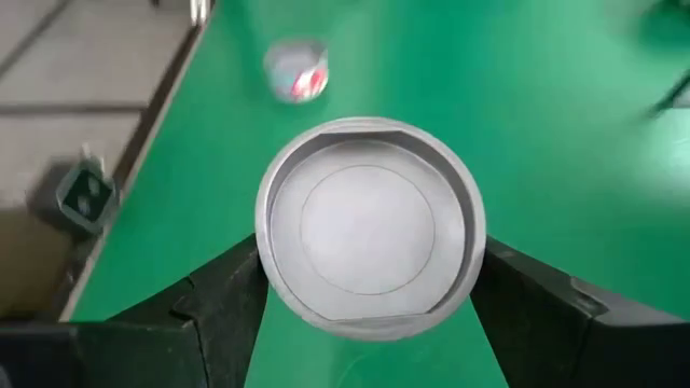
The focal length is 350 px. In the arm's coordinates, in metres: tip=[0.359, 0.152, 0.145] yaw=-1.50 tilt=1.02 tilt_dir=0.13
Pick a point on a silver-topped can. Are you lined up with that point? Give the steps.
Silver-topped can: at (369, 224)
Going straight down, the gripper lands at: (377, 254)
Error right in the image ≈ -0.002 m
Error up in the image ≈ 0.002 m
Image right, in the arm's axes = (cos(yaw), sin(yaw)) = (cos(-1.50), sin(-1.50)) = (0.071, -0.997)
Image up, in the arm's axes = (-sin(yaw), cos(yaw)) = (0.997, 0.071)
Move = error right × image right + error up × image up = -0.002 × (0.071, -0.997) + 0.002 × (0.997, 0.071) = (0.002, 0.002) m
Target = tip + move = (0.359, 0.152) + (0.002, 0.002) = (0.361, 0.154) m
Length of the move = √(0.002² + 0.002²) = 0.003 m
Lined up (within 0.02 m)? 0.003 < 0.02, so yes
